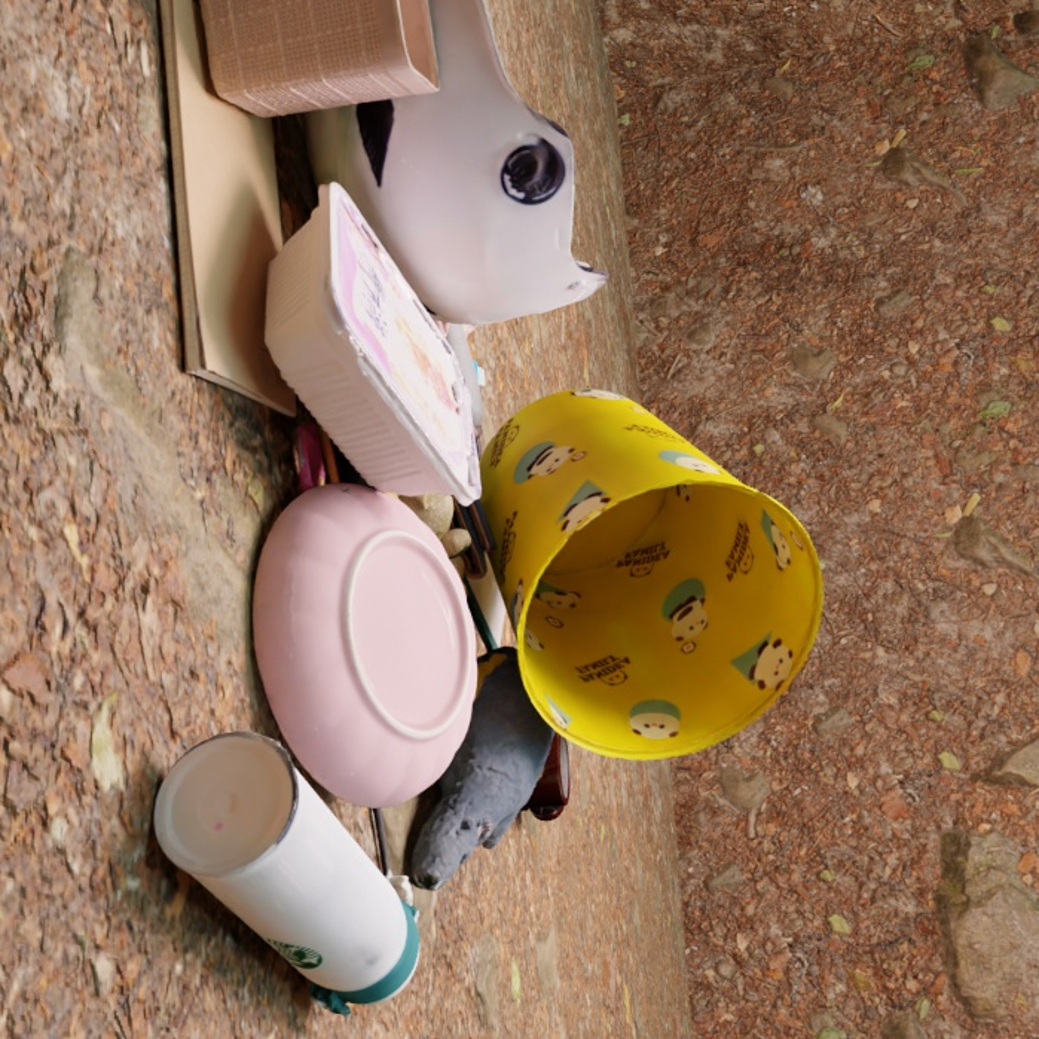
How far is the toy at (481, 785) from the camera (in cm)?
108.8
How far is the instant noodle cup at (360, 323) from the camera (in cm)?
79.6
